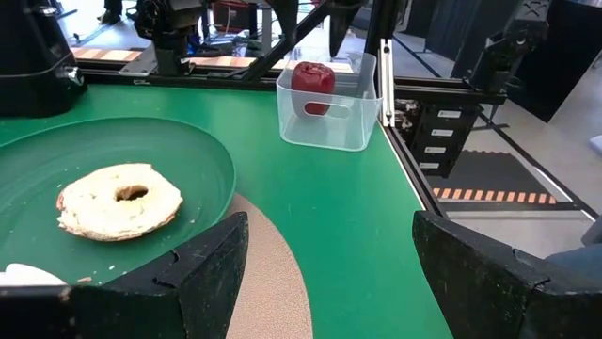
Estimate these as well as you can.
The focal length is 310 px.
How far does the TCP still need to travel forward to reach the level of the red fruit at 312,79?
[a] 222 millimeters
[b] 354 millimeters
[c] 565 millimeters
[b] 354 millimeters

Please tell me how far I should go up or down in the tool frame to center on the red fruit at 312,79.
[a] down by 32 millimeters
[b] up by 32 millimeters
[b] up by 32 millimeters

